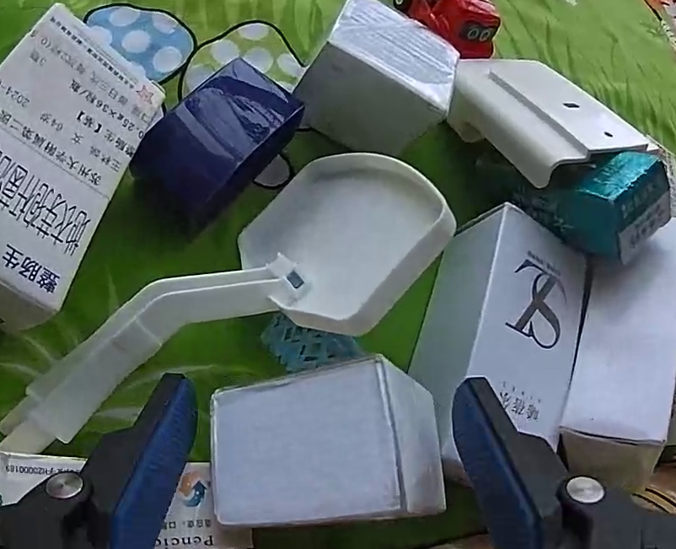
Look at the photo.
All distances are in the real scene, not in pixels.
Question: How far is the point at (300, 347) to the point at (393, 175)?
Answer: Approximately 5.1 centimeters

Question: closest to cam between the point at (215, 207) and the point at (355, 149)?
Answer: The point at (215, 207)

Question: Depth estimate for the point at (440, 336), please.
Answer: Approximately 16.2 centimeters

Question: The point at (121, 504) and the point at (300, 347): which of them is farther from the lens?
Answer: The point at (300, 347)

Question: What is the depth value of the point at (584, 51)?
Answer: Approximately 27.4 centimeters

